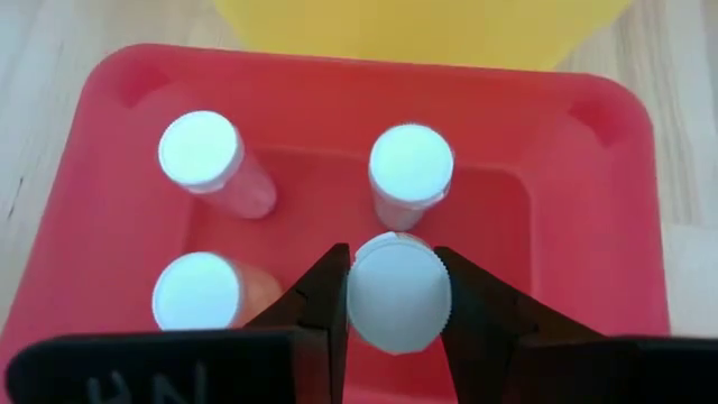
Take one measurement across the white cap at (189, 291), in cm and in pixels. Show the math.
True size: about 2.6 cm
Edge pixels: (154, 291), (240, 291)
Apparent size = 240 - 154 = 86 px
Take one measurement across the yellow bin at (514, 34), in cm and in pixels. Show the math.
True size: about 15.8 cm
Edge pixels: (238, 34), (589, 34)
Apparent size = 589 - 238 = 351 px
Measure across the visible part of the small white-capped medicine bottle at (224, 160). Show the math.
True size: about 2.4 cm
Edge pixels: (201, 196), (240, 136)
Apparent size = sqrt((240 - 201)^2 + (196 - 136)^2) = 72 px
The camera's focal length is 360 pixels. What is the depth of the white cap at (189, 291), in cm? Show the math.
Distance = focal length * true size / apparent size = 360 * 2.6 / 86 = 10.9 cm
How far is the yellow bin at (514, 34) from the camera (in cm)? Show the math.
Distance = focal length * true size / apparent size = 360 * 15.8 / 351 = 16.2 cm
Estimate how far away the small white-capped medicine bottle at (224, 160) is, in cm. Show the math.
Distance = focal length * true size / apparent size = 360 * 2.4 / 72 = 12.0 cm
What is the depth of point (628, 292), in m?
0.108
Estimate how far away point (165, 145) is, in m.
0.121
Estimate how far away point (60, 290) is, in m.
0.110
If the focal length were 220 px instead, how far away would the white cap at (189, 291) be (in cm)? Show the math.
Distance = focal length * true size / apparent size = 220 * 2.6 / 86 = 6.7 cm
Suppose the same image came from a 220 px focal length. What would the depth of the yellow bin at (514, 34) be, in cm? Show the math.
Distance = focal length * true size / apparent size = 220 * 15.8 / 351 = 9.9 cm
